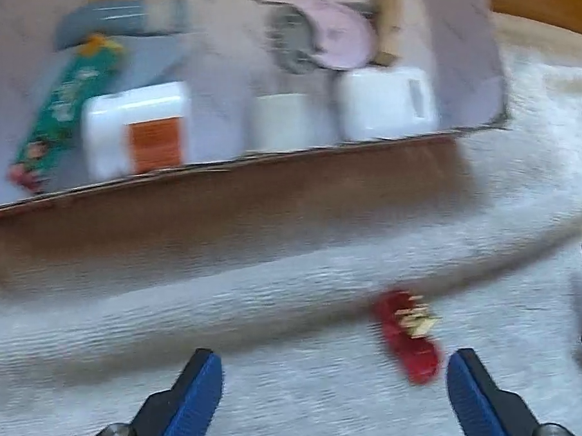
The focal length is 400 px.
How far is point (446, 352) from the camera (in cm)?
17.3
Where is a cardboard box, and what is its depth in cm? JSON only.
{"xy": [221, 125], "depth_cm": 18.8}
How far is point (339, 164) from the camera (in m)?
0.201
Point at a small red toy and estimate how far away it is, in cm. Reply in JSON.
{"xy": [405, 341], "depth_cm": 16.6}
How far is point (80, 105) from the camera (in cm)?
14.2
